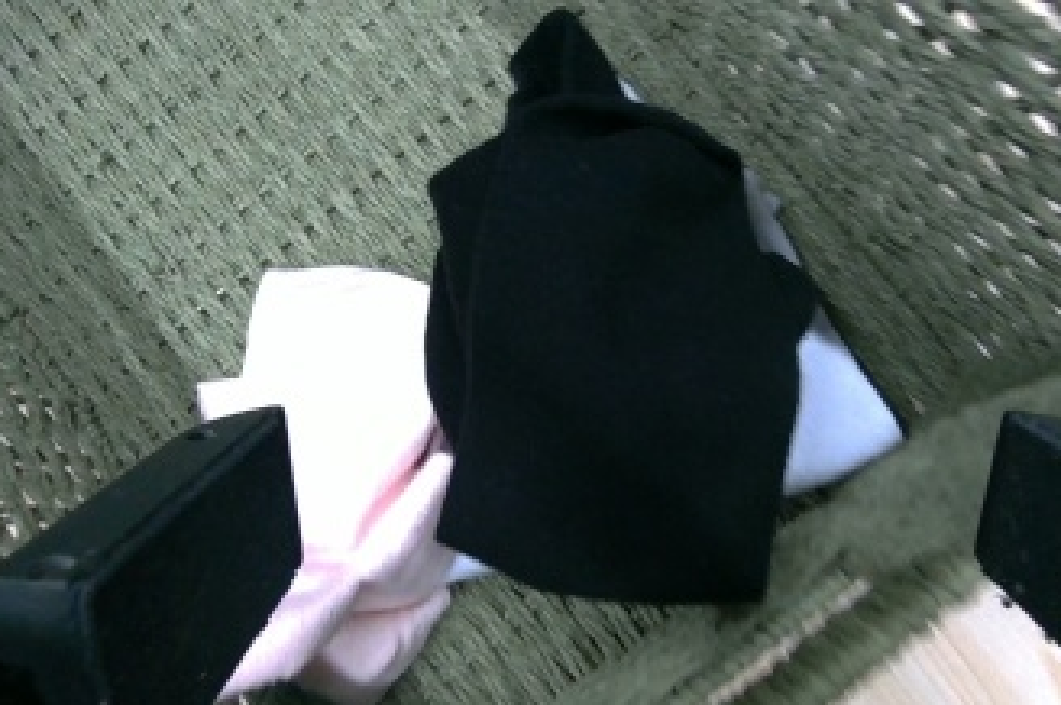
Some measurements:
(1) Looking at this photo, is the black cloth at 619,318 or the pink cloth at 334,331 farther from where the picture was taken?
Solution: The pink cloth
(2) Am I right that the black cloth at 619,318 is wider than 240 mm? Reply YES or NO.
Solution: NO
